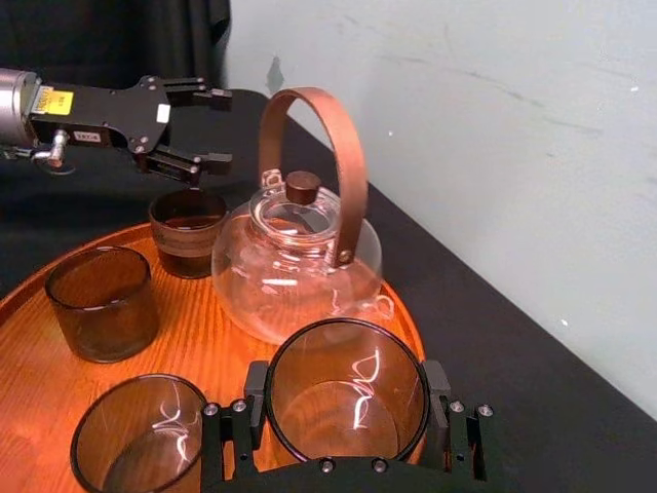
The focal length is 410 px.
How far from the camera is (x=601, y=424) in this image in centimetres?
30.5

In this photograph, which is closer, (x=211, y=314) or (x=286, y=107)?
(x=286, y=107)

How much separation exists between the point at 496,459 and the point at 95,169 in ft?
1.78

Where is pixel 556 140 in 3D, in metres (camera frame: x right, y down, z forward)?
(0.191, -0.095, 0.339)

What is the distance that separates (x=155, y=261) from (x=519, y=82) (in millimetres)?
374

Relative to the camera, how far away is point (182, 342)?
1.042 ft

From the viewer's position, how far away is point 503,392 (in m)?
0.32

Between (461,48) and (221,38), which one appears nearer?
(461,48)

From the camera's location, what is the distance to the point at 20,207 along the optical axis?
43.1cm

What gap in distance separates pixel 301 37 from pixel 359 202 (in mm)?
520

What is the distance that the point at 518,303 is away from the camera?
40.8 centimetres

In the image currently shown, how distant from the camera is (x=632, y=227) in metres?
0.30

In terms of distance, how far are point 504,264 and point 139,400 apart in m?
0.35

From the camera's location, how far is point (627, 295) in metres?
0.32

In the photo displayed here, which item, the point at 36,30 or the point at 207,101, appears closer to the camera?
the point at 207,101

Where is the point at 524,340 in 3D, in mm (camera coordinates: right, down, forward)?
(176, 80, 366)

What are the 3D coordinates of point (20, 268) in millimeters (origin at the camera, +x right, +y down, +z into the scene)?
(-282, 14, 363)

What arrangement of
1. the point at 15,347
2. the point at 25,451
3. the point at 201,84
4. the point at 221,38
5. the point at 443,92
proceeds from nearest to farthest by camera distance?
the point at 25,451 < the point at 15,347 < the point at 201,84 < the point at 443,92 < the point at 221,38

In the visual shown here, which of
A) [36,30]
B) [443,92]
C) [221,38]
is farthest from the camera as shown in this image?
[221,38]

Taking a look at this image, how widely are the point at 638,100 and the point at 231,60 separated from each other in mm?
851

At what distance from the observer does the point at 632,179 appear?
298mm

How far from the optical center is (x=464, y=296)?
404mm

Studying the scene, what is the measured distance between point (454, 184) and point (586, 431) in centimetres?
26.2
